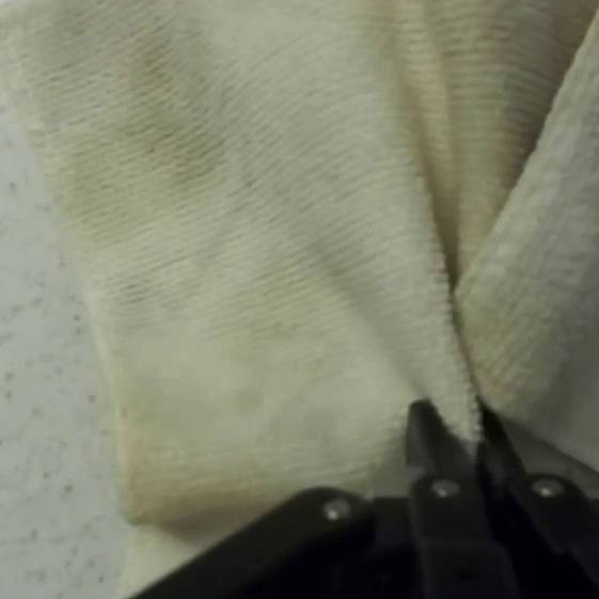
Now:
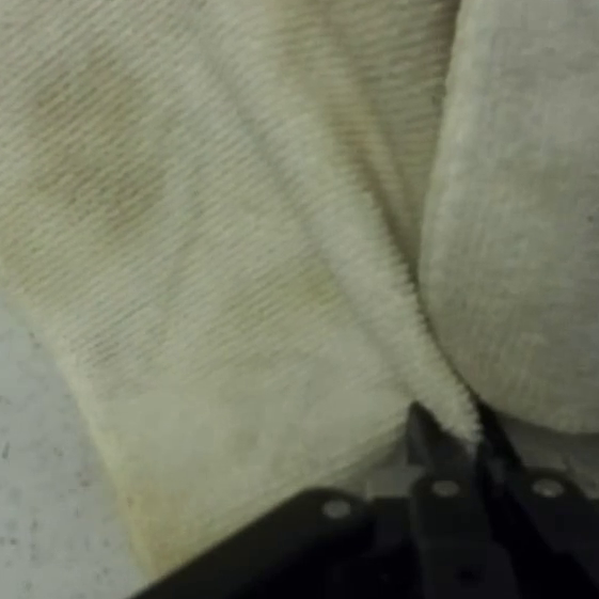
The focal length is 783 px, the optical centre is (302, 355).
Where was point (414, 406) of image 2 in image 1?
moved
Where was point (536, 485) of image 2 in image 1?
on the gripper
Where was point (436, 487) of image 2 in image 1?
on the gripper
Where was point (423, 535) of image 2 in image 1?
on the gripper
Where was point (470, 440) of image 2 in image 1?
on the gripper
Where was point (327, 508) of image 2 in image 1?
on the gripper
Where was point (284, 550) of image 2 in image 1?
on the gripper
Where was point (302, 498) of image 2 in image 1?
on the gripper
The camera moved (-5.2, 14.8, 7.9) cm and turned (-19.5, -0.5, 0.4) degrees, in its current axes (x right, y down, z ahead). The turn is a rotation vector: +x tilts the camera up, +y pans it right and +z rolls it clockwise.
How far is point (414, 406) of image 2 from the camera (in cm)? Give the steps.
Same point in image 1: it moved, so can't triangulate
Depth ≈ 16.8 cm
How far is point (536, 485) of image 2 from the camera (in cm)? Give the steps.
Same point in image 1: it moves with the camera, so can't triangulate
Depth ≈ 12.8 cm
